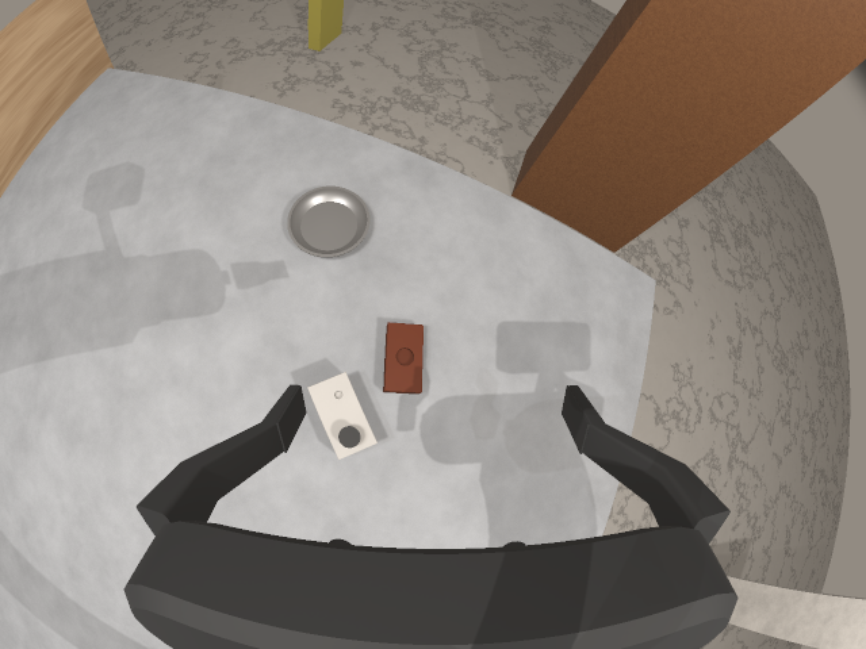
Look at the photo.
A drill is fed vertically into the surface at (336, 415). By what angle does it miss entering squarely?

0 deg.

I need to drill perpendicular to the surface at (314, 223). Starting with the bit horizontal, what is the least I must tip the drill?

90 deg.

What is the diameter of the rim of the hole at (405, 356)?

1.9 cm.

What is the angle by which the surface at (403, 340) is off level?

1 deg.

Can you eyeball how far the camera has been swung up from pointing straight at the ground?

20 deg.

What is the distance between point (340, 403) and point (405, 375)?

7.2 cm.

